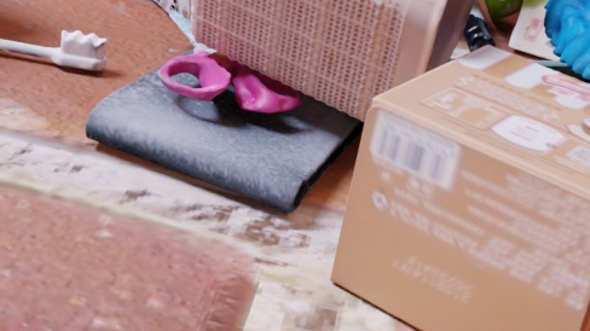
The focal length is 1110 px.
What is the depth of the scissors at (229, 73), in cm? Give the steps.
Edge pixels: (176, 56), (288, 111)
True size parallel to the image plane ≈ 6.0 cm
Size in pixels = √((288 − 176)² + (111 − 56)²) = 125 px
Depth = focal length × true size / size in pixels = 1110 × 6.0 / 125 = 53.3 cm
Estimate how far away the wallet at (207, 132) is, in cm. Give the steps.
Edge pixels: (110, 93), (323, 172)
True size parallel to the image plane ≈ 10.3 cm
Size in pixels = √((323 − 110)² + (172 − 93)²) = 227 px
Depth = focal length × true size / size in pixels = 1110 × 10.3 / 227 = 50.4 cm
